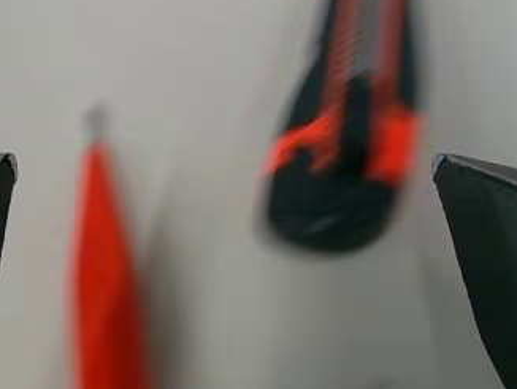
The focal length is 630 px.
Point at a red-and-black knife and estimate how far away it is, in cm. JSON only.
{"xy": [354, 119], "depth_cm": 17.4}
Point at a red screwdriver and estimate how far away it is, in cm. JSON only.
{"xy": [110, 318], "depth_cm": 15.9}
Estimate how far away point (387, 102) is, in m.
0.177
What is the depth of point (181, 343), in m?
0.154
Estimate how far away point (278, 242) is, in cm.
16.7
